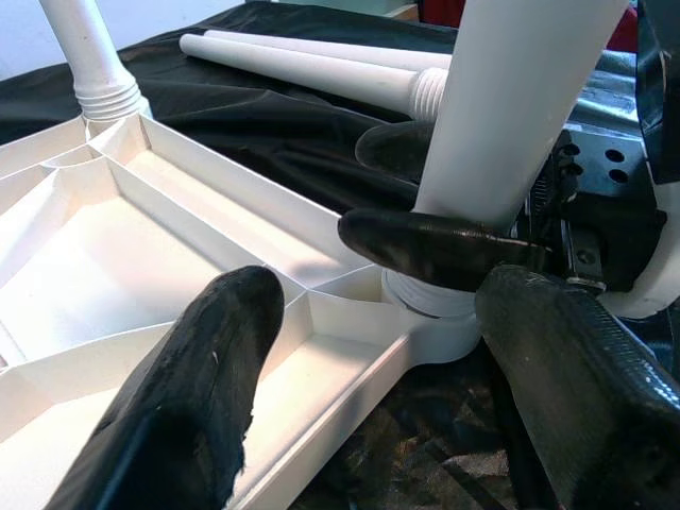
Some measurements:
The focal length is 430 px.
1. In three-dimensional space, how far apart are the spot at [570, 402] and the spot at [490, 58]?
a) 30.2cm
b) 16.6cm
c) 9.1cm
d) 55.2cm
c
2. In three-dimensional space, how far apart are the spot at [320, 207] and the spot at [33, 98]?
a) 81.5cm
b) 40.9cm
b
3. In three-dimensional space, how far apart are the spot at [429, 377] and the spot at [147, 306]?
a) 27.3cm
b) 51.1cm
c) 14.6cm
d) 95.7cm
c
